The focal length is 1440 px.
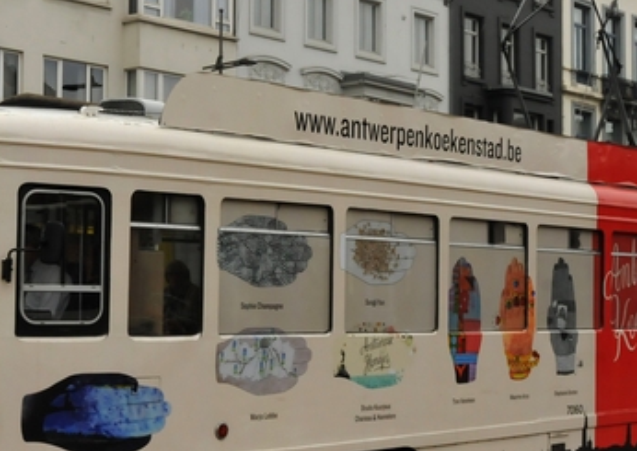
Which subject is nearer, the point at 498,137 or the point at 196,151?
the point at 196,151

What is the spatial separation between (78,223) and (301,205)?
1.80 m

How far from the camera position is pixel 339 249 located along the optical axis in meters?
9.92

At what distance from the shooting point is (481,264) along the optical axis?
440 inches

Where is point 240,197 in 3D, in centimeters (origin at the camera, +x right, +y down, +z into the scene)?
(-50, -18, 925)

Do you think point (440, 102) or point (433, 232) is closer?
point (433, 232)

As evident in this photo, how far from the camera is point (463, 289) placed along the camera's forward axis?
1096 centimetres

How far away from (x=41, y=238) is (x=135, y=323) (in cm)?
78

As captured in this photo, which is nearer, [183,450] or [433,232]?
[183,450]

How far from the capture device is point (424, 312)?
34.8 ft

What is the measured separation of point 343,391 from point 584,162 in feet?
13.3

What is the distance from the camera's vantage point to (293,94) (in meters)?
10.0

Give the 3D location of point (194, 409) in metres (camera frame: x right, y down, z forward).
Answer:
(-0.76, 1.12, 8.81)

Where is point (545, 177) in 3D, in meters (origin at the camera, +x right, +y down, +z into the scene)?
(1.92, -0.40, 12.20)

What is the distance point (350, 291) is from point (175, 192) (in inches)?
66.7

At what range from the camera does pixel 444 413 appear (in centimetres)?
1067

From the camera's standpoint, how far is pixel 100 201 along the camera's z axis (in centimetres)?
851

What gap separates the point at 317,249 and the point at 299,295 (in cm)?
36

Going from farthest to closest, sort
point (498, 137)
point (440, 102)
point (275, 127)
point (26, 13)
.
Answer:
point (440, 102), point (26, 13), point (498, 137), point (275, 127)

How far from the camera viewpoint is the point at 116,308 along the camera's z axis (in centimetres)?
849

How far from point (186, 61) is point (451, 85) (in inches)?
396

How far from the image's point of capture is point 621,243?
12792mm

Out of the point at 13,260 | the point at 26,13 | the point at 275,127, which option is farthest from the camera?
the point at 26,13
